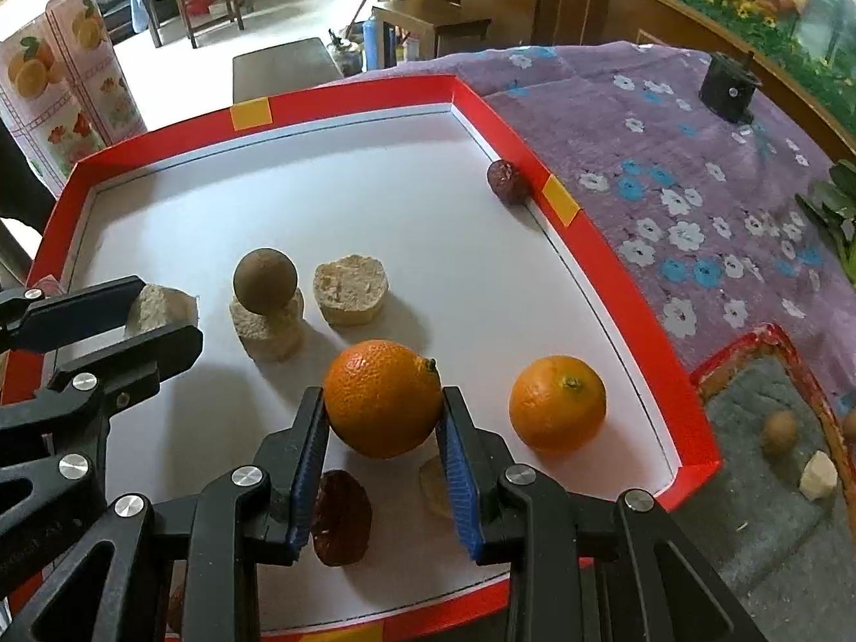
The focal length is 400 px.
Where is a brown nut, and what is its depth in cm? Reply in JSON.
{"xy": [340, 527], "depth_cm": 10.4}
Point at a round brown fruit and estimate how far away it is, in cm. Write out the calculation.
Pixel: (265, 275)
Opposite edges: (252, 312), (277, 250)
Size in the image = sqrt((277 - 252)^2 + (312 - 250)^2) = 67 px
Actual size: about 2.2 cm
Distance from the camera = focal length * actual size / size in the image = 400 * 2.2 / 67 = 13.1 cm
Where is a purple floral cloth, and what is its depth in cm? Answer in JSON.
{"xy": [689, 194], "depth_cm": 20.9}
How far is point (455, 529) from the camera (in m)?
0.114
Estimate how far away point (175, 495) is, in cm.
12.0
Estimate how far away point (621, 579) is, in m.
0.050
